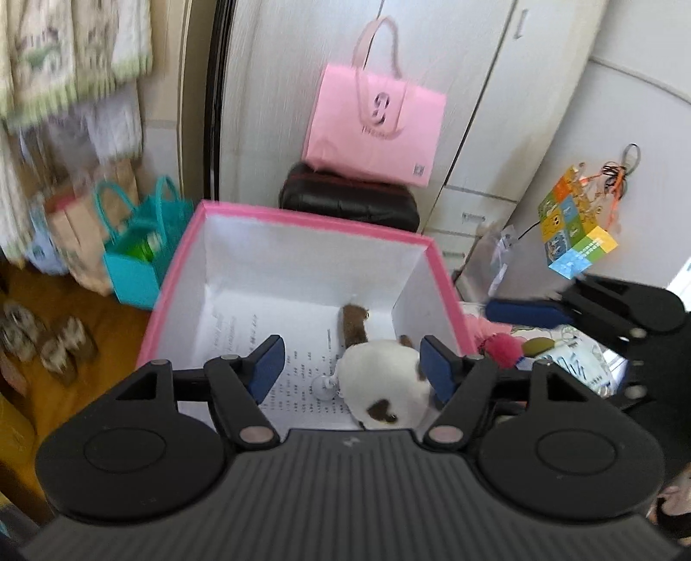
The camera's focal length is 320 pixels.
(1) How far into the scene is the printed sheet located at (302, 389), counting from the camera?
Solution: About 26.0 centimeters
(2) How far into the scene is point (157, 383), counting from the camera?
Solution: About 7.0 centimeters
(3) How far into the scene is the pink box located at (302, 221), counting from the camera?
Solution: About 25.9 centimeters
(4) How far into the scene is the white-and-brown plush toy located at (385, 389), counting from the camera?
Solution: About 21.2 centimeters
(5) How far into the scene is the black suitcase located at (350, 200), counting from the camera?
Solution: About 76.4 centimeters
